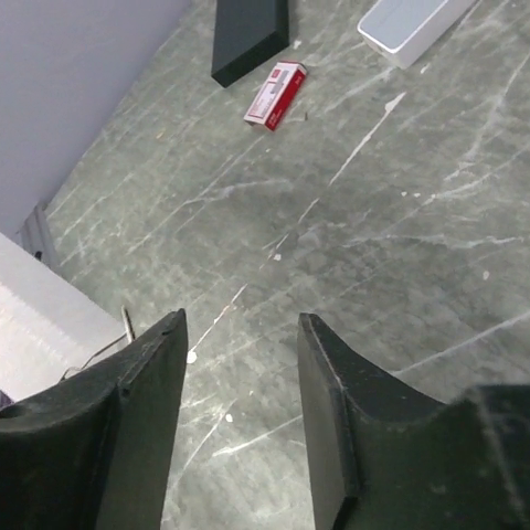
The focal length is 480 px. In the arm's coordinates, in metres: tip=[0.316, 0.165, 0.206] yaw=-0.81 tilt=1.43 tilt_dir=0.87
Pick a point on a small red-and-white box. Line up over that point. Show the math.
Small red-and-white box: at (286, 76)
Spot straight below the gripper: (459, 423)
Error right in the image ≈ -0.099 m
Error up in the image ≈ 0.355 m
Image right, in the arm's axes = (cos(yaw), sin(yaw)) = (cos(-0.81), sin(-0.81)) = (0.689, -0.724)
Image up, in the arm's axes = (-sin(yaw), cos(yaw)) = (0.724, 0.689)
Move = error right × image right + error up × image up = -0.099 × (0.689, -0.724) + 0.355 × (0.724, 0.689) = (0.189, 0.316) m
Target = tip + move = (0.316, 0.165) + (0.189, 0.316) = (0.505, 0.481) m
Distance to move = √(0.189² + 0.316²) = 0.368 m
Lined up already (within 0.02 m)? 0.368 ≥ 0.02, so no
